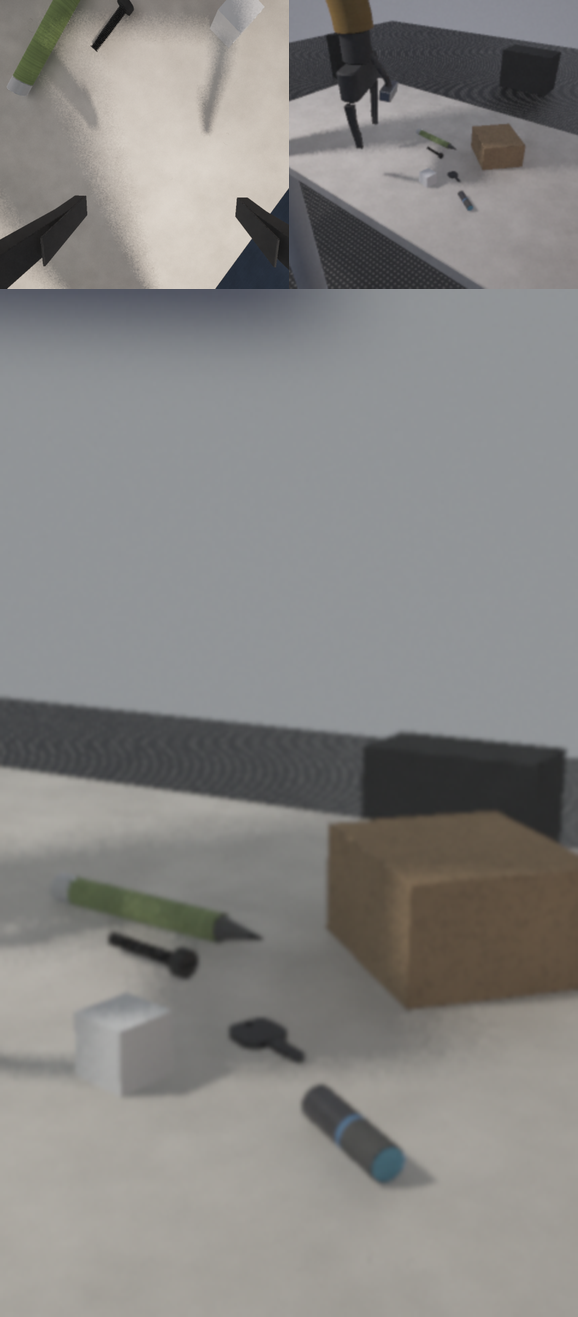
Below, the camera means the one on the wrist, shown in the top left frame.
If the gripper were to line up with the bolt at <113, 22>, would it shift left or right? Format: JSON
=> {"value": "left"}
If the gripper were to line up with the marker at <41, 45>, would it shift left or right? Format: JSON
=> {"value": "left"}
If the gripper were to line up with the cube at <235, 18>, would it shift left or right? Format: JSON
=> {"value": "right"}
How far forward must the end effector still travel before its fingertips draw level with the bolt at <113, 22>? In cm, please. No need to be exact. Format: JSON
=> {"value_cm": 7}
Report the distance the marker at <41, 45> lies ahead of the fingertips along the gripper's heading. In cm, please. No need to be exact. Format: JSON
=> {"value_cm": 6}
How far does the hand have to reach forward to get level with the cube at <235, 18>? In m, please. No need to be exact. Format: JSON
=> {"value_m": 0.05}
